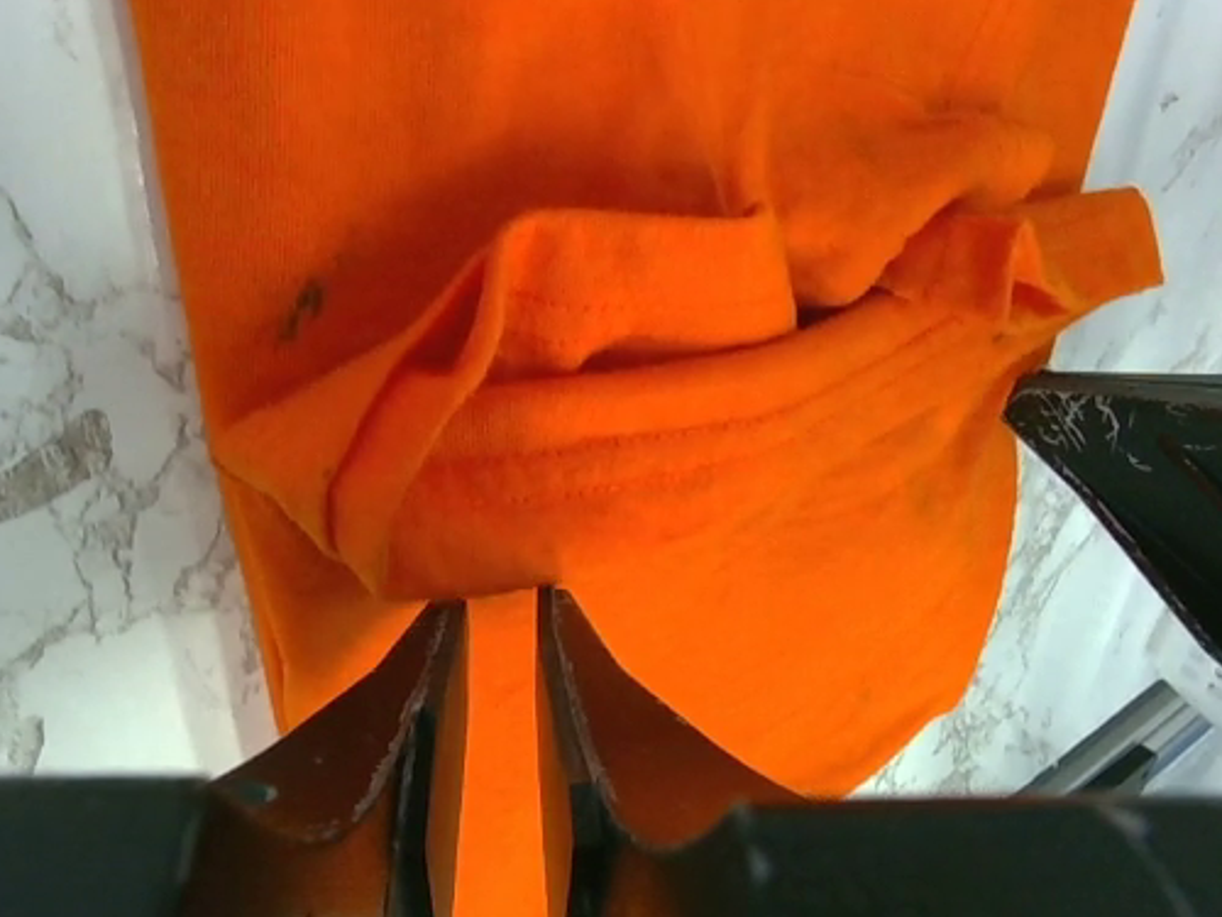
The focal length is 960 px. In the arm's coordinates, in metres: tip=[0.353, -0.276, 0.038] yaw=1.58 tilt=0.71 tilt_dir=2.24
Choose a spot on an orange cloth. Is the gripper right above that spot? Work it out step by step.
Orange cloth: pixel (631, 248)
Spot straight below the gripper: (466, 589)
Error right in the image ≈ 0.031 m
Error up in the image ≈ 0.052 m
Image right, in the arm's axes = (cos(yaw), sin(yaw)) = (cos(1.58), sin(1.58)) = (-0.009, 1.000)
Image up, in the arm's axes = (-sin(yaw), cos(yaw)) = (-1.000, -0.009)
Move = error right · image right + error up · image up = 0.031 · (-0.009, 1.000) + 0.052 · (-1.000, -0.009) = (-0.052, 0.031) m
Target = tip + move = (0.353, -0.276) + (-0.052, 0.031) = (0.301, -0.245) m
Length of the move = √((-0.052)² + 0.031²) = 0.061 m
Lined up (within 0.02 m)? 0.061 ≥ 0.02, so no
